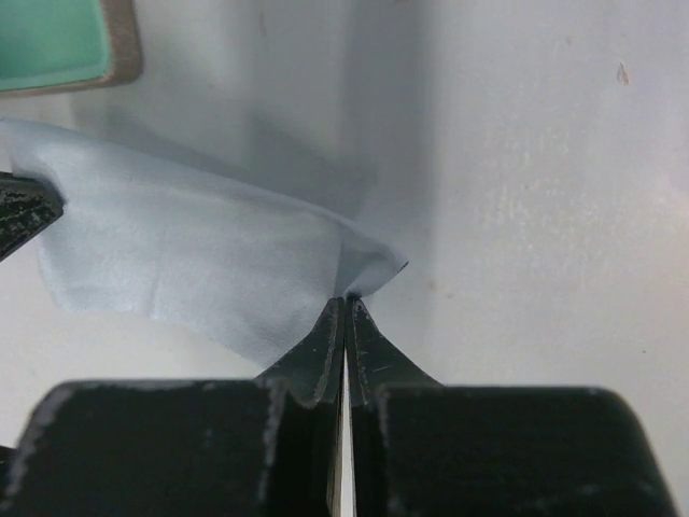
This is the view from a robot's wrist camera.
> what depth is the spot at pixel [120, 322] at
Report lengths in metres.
Around 0.193m.
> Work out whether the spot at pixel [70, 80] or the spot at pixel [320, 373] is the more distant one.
The spot at pixel [70, 80].
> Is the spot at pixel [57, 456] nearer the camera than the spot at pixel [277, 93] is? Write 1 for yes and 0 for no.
1
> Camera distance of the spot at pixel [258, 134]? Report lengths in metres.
Around 0.150m.
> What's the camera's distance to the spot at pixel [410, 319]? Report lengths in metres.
Around 0.160m.
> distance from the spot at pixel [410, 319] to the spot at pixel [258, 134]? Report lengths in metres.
Around 0.088m.
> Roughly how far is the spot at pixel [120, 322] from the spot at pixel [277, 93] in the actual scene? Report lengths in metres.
Around 0.128m.
